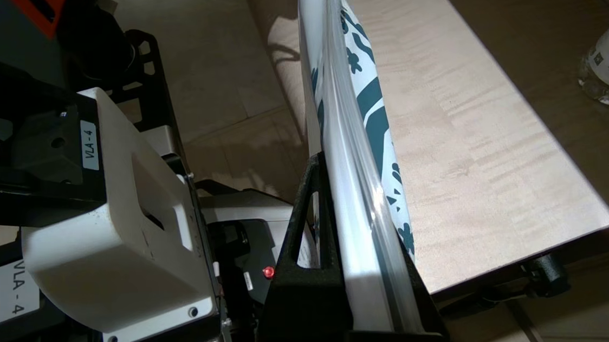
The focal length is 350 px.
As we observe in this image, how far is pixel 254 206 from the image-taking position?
0.857 meters

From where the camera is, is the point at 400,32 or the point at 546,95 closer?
the point at 546,95

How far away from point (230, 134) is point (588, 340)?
3.633 feet

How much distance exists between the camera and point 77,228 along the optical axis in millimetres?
223

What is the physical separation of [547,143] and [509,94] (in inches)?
2.36

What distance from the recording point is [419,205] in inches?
11.99

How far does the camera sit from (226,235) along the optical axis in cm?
86.0

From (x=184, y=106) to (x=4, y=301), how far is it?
102.6 cm

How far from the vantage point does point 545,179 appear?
1.002ft

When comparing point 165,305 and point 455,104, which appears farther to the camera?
point 165,305

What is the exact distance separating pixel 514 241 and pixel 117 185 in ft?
1.028

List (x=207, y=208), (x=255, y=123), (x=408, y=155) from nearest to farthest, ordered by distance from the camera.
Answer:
1. (x=408, y=155)
2. (x=207, y=208)
3. (x=255, y=123)

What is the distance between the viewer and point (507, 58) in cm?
36.4

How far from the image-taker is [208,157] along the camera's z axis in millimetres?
1225

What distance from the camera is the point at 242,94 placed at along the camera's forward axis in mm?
1324

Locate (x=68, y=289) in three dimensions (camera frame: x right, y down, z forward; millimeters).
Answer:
(-180, 90, 264)

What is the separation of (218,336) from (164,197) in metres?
0.172

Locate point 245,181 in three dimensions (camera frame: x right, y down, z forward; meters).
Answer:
(-0.198, 0.033, 1.168)

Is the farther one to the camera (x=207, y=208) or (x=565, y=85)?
(x=207, y=208)

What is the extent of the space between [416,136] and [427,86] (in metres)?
0.061

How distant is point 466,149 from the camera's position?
324mm

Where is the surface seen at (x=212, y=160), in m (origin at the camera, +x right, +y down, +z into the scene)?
(-0.321, -0.035, 1.218)

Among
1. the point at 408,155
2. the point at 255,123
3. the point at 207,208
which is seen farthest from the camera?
the point at 255,123
